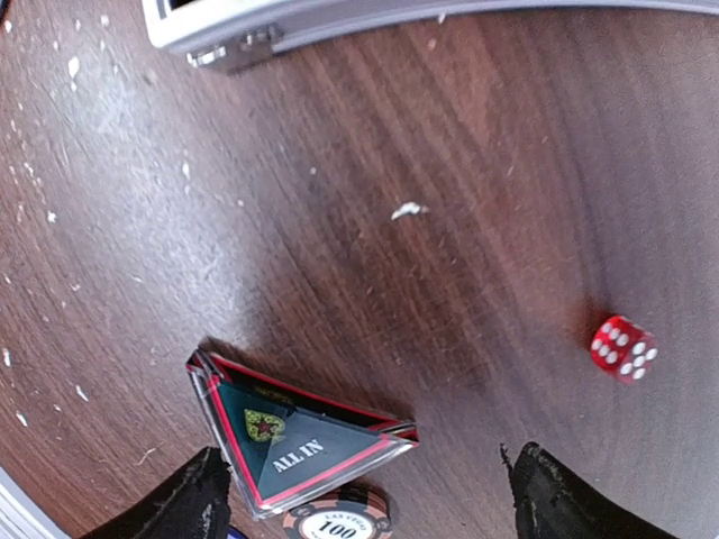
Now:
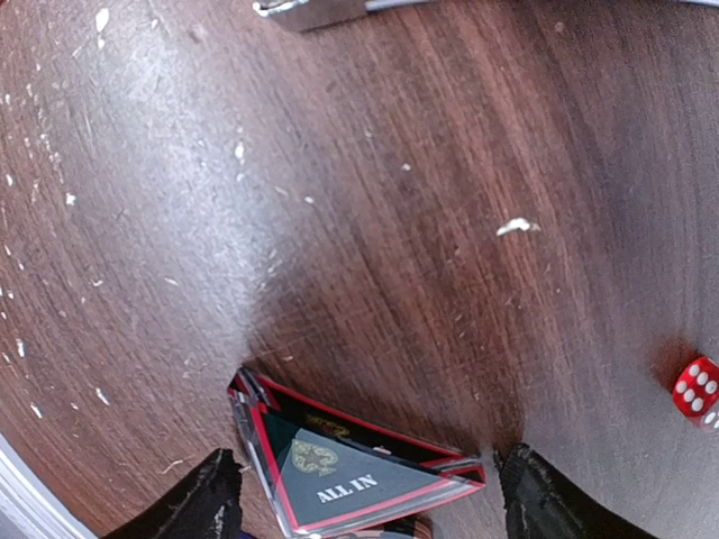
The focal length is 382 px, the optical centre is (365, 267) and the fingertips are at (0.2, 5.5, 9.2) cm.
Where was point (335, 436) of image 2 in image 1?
[280, 402]
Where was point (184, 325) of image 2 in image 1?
[149, 316]
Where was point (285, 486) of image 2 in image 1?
[245, 459]
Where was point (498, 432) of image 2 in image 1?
[425, 396]
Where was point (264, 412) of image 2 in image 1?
[218, 385]
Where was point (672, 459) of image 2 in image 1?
[611, 420]
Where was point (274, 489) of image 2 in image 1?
[236, 462]
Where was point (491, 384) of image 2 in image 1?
[409, 349]
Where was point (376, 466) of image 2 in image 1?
[319, 430]
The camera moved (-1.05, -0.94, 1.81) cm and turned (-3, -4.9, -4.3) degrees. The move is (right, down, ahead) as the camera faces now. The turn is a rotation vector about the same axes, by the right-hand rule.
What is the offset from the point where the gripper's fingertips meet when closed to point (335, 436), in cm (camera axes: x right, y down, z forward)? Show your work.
Same point in image 1: (280, 402)
Lens distortion: small
With the camera's turn undone = (280, 402) rotated by (3, 4.9, 4.3) degrees = (306, 373)
Disparity in y = 373 − 436 = -63 px
Pixels from centre = 373 − 267 = 106 px
Depth = (focal length × move down − pixels from centre × move ahead) ÷ disparity = (382 × (-0.94) − 106 × 1.81) ÷ (-63) = (-359.08 − 191.86) ÷ (-63) = -550.94 ÷ (-63) = 8.7 cm
Right of the camera ≈ -0.7 cm
Down from the camera ≈ 4.1 cm
Offset = (right, down, depth) − fingertips = (-0.7, 4.1, 8.7) − (0.2, 5.5, 9.2) = (-0.9, -1.4, -0.5) cm
Is that point where the fingertips would close? maybe
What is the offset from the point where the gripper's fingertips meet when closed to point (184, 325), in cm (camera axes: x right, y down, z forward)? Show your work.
Same point in image 1: (149, 316)
Lens distortion: large, but it has little effect on this depth
With the camera's turn undone = (149, 316) rotated by (3, 4.9, 4.3) degrees = (189, 280)
Disparity in y = 280 − 325 = -45 px
Pixels from centre = 280 − 267 = 13 px
Depth = (focal length × move down − pixels from centre × move ahead) ÷ disparity = (382 × (-0.94) − 13 × 1.81) ÷ (-45) = (-359.08 − 23.53) ÷ (-45) = -382.61 ÷ (-45) = 8.5 cm
Right of the camera ≈ -4.4 cm
Down from the camera ≈ 1.4 cm
Offset = (right, down, depth) − fingertips = (-4.4, 1.4, 8.5) − (0.2, 5.5, 9.2) = (-4.6, -4.1, -0.7) cm
Is that point where the fingertips would close? no
